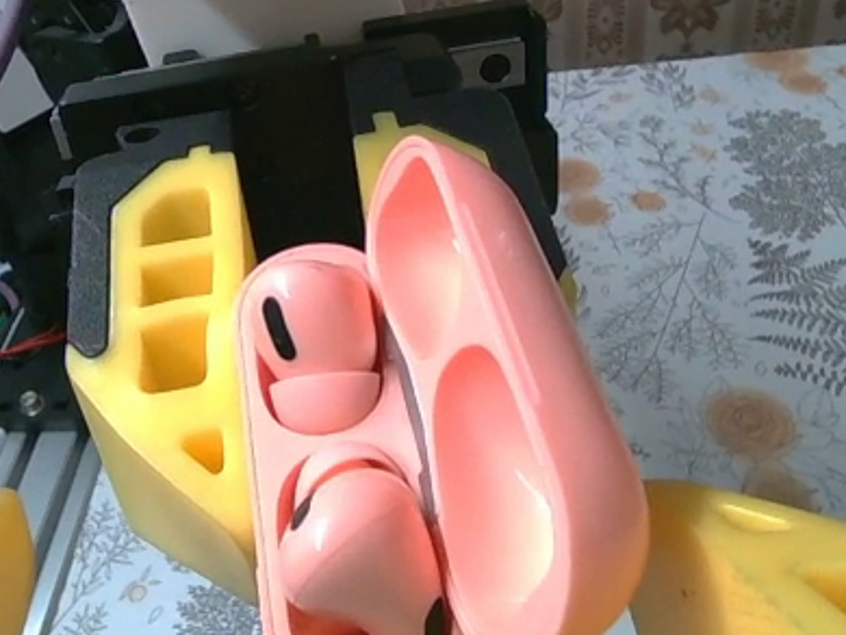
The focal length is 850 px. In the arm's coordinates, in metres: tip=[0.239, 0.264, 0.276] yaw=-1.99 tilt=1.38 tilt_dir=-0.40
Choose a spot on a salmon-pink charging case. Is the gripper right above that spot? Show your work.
Salmon-pink charging case: pixel (456, 367)
Where the gripper would land: (327, 525)
Offset right in the picture ~ 0.016 m
Offset up in the picture ~ 0.006 m
Picture right, in the arm's axes = (cos(yaw), sin(yaw)) = (cos(-1.99), sin(-1.99)) = (-0.407, -0.913)
Picture up, in the arm's axes = (-sin(yaw), cos(yaw)) = (0.913, -0.407)
Move = offset right * picture right + offset up * picture up = 0.016 * (-0.407, -0.913) + 0.006 * (0.913, -0.407) = (-0.001, -0.017) m
New position = tip + move = (0.239, 0.264) + (-0.001, -0.017) = (0.238, 0.247) m
Length of the move = sqrt((-0.001)**2 + (-0.017)**2) = 0.017 m
Lined up (within 0.02 m)? 0.017 < 0.02, so yes
